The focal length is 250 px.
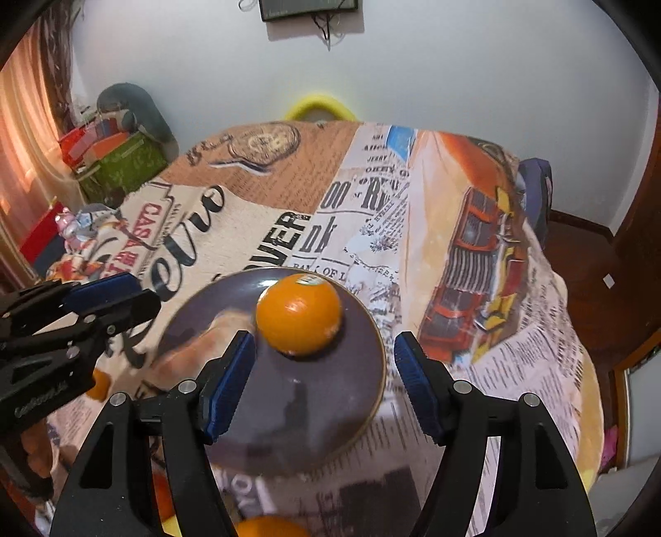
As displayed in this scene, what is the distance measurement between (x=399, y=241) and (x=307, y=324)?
149mm

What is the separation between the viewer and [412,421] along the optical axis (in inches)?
6.25

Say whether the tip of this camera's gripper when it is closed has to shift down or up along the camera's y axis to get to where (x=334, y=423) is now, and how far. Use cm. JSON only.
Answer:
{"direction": "down", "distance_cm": 6.9}

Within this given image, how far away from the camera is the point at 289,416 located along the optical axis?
17.0 cm

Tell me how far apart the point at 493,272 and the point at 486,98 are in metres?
1.084

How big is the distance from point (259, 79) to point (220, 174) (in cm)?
93.3

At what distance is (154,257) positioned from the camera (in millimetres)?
272

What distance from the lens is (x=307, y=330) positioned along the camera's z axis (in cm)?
17.7

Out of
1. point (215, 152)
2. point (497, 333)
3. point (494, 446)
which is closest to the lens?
point (494, 446)

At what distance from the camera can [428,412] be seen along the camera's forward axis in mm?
68

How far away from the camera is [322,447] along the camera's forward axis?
14.5 centimetres

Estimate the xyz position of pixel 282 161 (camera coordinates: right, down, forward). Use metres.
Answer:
(-0.067, -0.184, 0.389)

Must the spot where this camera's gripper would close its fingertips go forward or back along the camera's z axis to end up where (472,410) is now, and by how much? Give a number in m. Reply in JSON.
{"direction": "back", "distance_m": 0.071}

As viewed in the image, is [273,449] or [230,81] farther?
[230,81]

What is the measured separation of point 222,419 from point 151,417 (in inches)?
0.97

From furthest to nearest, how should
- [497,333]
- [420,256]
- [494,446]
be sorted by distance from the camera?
[420,256] > [497,333] > [494,446]

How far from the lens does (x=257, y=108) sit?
1.032m

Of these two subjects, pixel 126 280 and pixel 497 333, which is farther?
pixel 497 333

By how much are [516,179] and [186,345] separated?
613 millimetres

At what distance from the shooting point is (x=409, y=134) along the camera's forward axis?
37.2 cm

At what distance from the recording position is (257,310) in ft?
0.633

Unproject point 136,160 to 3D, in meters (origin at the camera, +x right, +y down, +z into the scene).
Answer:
(-1.051, -0.639, 1.045)

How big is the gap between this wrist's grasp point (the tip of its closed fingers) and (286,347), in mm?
62

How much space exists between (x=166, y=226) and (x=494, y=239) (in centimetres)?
44.8

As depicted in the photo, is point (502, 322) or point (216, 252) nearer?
point (502, 322)

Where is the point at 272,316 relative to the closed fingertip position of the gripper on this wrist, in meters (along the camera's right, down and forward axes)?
(-0.038, -0.005, 0.054)

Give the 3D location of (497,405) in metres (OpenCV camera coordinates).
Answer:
(0.057, 0.043, 0.060)
